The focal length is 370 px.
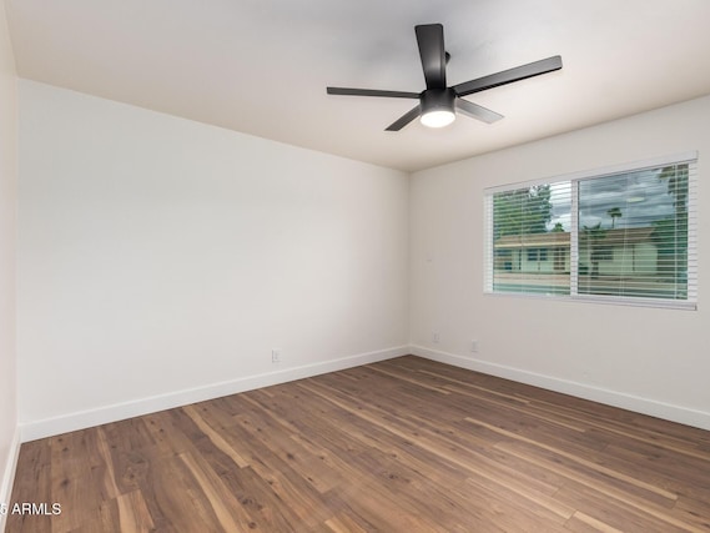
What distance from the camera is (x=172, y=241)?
3.38 metres

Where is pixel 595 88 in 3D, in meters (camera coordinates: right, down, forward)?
(1.77, -1.31, 2.65)

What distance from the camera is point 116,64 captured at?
252cm

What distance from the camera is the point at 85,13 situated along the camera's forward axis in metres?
2.03

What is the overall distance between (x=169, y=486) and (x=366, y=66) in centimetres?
283

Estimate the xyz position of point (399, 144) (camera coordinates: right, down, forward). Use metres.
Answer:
(0.49, -1.31, 3.98)

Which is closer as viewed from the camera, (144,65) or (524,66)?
(524,66)

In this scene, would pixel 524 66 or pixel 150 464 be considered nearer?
pixel 524 66

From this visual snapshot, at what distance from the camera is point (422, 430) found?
2851 mm

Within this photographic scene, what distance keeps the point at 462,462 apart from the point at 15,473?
272cm

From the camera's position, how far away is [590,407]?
3.22 m

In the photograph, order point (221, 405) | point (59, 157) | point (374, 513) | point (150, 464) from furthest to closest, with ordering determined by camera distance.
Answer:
point (221, 405) → point (59, 157) → point (150, 464) → point (374, 513)

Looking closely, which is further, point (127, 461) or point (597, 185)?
point (597, 185)

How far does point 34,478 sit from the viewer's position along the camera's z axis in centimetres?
229

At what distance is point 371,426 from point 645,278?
2.68 meters

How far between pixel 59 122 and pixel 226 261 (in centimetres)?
161

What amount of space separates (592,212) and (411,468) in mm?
2876

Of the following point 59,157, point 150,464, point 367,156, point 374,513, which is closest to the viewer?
point 374,513

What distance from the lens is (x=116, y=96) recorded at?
9.84 ft

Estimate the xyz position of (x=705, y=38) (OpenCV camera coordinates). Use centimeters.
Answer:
(202, -131, 205)

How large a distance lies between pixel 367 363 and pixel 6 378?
3383 mm

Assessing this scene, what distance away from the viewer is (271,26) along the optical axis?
208 cm

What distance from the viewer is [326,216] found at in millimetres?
4415
